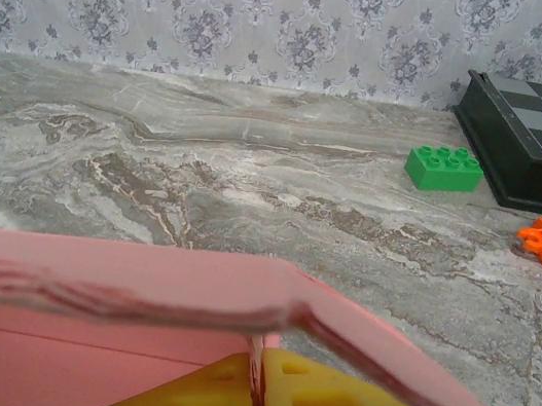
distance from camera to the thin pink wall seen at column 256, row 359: 8.3 cm.
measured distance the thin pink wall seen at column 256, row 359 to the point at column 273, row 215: 19.4 cm.
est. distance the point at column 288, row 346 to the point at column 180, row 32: 37.9 cm.
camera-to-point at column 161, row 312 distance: 6.2 cm.
